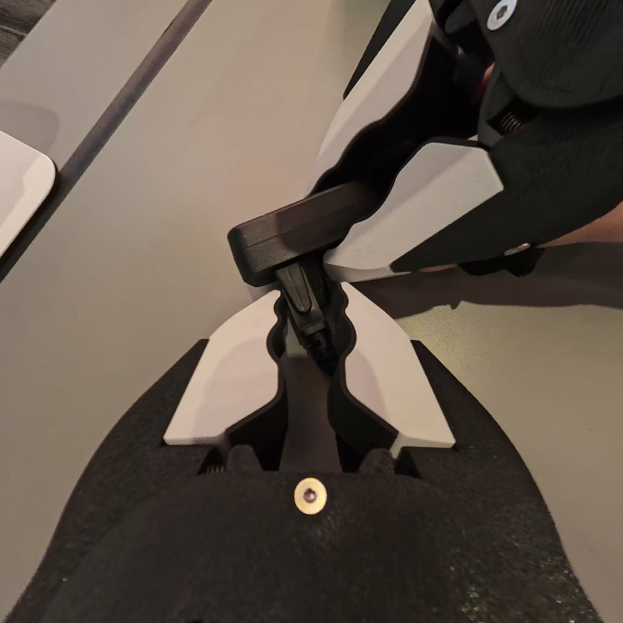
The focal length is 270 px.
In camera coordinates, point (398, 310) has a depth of 15 cm.
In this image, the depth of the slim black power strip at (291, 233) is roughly 12 cm.
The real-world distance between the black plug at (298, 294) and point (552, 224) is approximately 9 cm.
